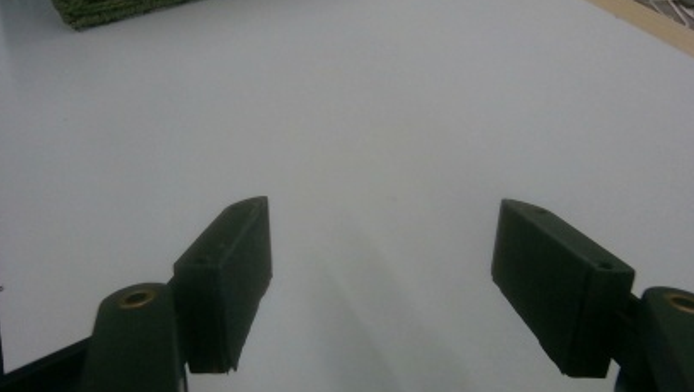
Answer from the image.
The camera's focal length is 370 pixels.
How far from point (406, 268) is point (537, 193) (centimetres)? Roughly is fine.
Approximately 10 cm.
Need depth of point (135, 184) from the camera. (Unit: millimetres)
Looks like 215 mm.
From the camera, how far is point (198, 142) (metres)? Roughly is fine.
I'd estimate 0.24 m.
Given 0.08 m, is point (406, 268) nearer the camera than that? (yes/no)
No
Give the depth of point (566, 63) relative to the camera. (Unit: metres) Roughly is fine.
Close to 0.30 m.
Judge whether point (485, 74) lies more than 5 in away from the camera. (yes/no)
Yes
